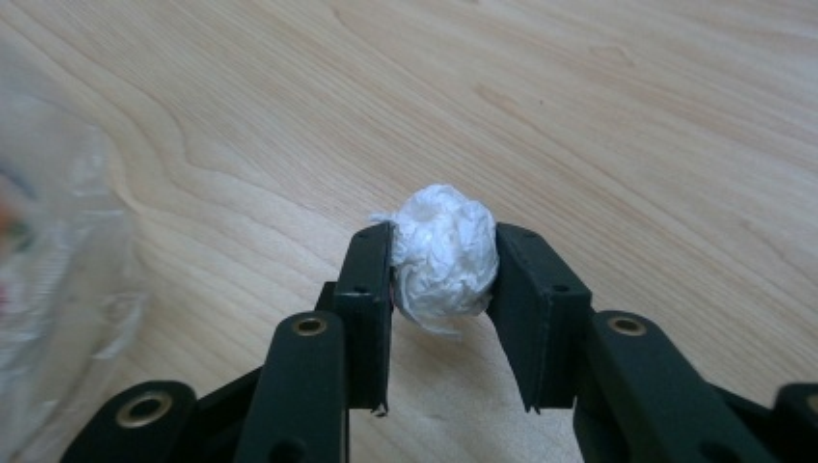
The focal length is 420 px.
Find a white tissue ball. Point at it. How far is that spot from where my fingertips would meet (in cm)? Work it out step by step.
Where the fingertips would meet: pixel (441, 255), depth ≈ 11.2 cm
White tissue ball: pixel (444, 245), depth ≈ 9.1 cm
Ahead = object depth − fingertip depth = 9.1 − 11.2 = -2.1 cm
Right of the fingertips ≈ -0.1 cm
Down from the fingertips ≈ -0.3 cm
Straight-line distance = √(ahead² + right² + down²) = √((-2.1)² + (-0.1)² + (-0.3)²) = 2.1 cm
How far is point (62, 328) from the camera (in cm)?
10.0
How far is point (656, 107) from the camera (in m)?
0.181
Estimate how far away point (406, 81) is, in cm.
19.3
